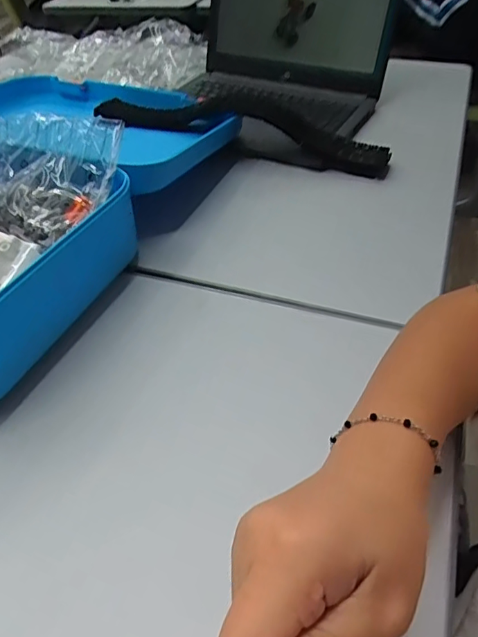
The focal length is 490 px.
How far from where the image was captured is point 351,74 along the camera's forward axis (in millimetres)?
748

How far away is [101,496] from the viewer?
1.529ft

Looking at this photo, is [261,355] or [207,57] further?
[207,57]

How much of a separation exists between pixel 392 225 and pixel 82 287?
109.7 cm

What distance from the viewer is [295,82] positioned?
76.9 cm

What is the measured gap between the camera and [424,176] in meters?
1.189

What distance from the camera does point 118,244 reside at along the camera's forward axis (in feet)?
1.623

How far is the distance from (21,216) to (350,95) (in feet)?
1.718

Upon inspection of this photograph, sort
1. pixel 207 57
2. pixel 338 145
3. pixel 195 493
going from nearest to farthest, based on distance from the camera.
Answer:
pixel 195 493 → pixel 338 145 → pixel 207 57

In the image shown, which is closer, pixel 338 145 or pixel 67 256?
pixel 67 256

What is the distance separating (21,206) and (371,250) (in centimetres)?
118.5

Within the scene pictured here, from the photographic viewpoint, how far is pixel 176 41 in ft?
2.777

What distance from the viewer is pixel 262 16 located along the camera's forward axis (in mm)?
755

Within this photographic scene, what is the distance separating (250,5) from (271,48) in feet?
0.228

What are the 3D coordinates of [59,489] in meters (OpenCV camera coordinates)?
(-0.167, 0.159, 0.452)

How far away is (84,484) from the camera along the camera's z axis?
0.465 meters

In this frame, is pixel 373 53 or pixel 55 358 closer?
pixel 55 358

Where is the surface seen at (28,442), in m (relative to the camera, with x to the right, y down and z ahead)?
(-0.196, 0.116, 0.455)

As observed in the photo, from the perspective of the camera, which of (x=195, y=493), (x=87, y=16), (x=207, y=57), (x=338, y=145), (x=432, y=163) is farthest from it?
(x=87, y=16)

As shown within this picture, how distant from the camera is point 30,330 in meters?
0.465

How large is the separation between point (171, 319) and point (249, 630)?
14.30 inches

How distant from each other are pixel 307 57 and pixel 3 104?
475 mm

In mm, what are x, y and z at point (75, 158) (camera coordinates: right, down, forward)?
(-164, -161, 490)
